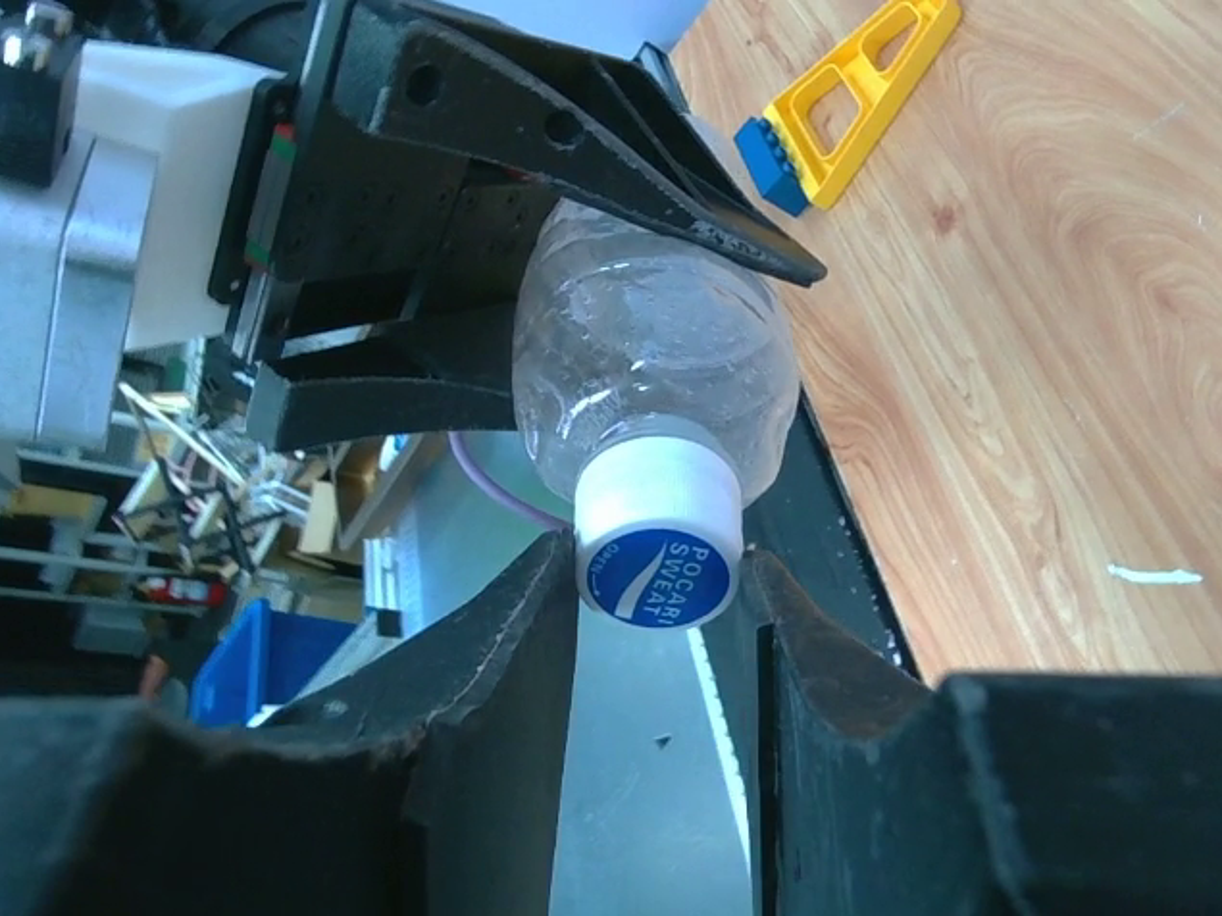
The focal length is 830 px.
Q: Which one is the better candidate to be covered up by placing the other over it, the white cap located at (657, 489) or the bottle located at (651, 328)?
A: the white cap
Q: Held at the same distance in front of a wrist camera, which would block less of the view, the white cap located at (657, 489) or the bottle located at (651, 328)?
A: the white cap
